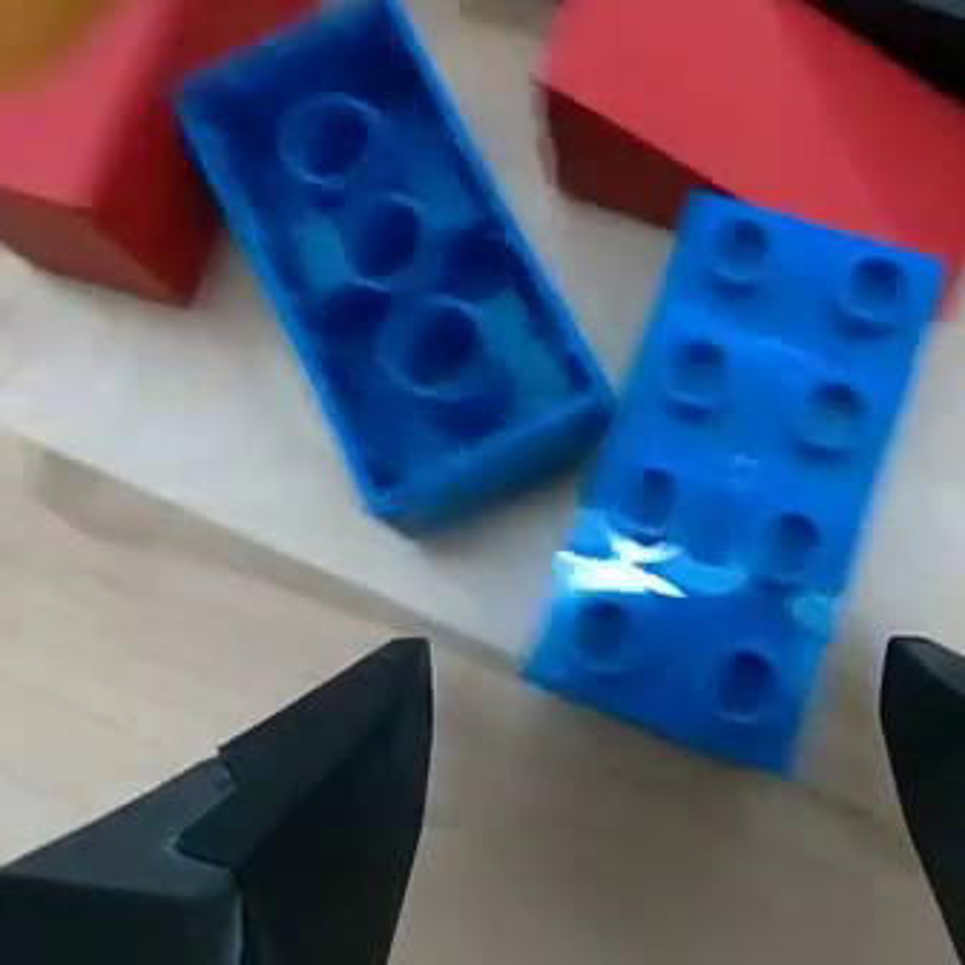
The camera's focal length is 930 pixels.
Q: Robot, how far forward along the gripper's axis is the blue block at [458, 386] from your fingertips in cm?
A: 1.5 cm.
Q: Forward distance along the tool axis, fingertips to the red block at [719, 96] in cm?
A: 3.6 cm.
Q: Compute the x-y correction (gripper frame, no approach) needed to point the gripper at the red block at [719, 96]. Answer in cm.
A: Right 0.9 cm, up 6.5 cm.
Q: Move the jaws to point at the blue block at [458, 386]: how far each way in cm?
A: Left 2.3 cm, up 3.1 cm.
